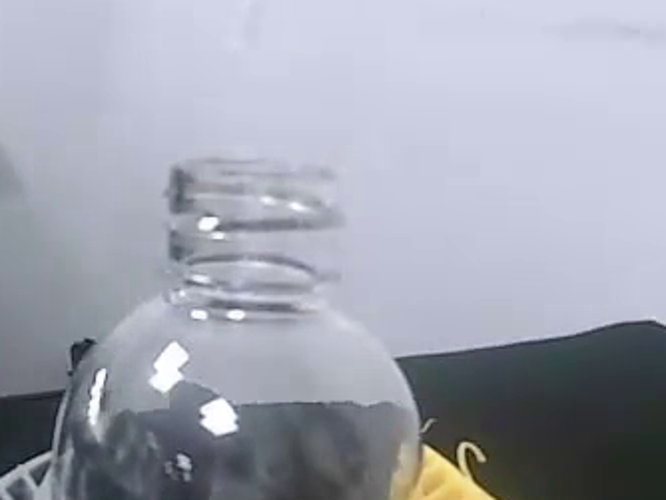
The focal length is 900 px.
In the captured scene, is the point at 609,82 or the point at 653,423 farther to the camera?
the point at 609,82

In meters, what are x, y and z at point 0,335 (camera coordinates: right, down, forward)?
(-0.647, 0.165, 1.701)

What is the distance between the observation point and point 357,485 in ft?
0.322

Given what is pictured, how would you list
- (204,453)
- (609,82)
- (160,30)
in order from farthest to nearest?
1. (160,30)
2. (609,82)
3. (204,453)

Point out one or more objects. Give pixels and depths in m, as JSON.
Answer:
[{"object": "bottle", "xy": [236, 437], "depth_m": 0.095}]

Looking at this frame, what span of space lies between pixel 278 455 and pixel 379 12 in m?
0.954

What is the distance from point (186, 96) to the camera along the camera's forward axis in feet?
4.520

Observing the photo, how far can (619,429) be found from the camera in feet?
1.846

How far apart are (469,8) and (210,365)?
84.6 cm

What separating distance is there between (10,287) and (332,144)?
2.896ft

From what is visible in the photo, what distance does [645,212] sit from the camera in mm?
756

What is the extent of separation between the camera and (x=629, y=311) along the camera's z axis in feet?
2.531

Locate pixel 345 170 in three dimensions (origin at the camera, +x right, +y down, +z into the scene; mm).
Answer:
(14, -91, 1064)

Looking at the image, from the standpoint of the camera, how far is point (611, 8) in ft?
2.547

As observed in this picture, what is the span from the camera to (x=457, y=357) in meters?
0.624

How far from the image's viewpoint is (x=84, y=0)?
1.616m

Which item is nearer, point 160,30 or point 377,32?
point 377,32

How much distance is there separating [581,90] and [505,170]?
103 mm
